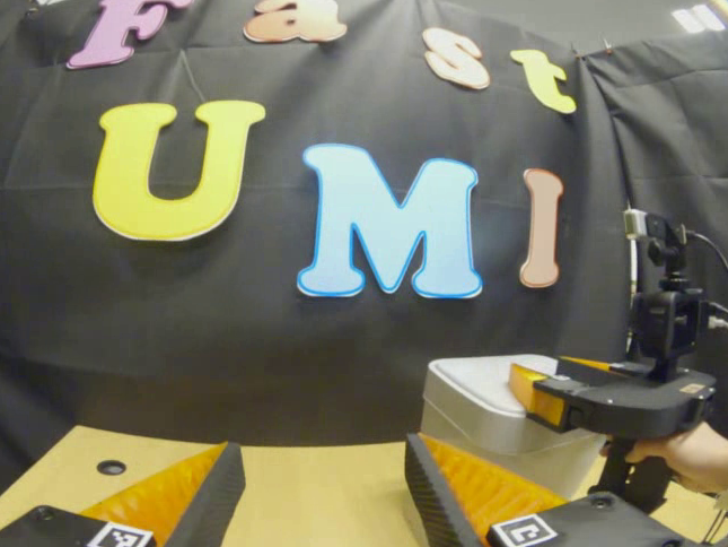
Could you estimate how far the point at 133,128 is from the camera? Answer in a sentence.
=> I'd say 58.3 cm.
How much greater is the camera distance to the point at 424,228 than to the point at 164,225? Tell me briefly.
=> About 15.1 cm further away.
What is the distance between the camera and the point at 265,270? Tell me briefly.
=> Depth: 66.5 cm.
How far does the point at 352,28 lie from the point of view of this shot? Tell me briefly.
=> Roughly 73.8 cm from the viewpoint.
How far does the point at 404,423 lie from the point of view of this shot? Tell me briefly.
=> About 74.6 cm from the camera.
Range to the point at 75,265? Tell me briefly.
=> Roughly 54.8 cm from the viewpoint.
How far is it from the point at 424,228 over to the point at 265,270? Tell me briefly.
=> ~34.3 cm
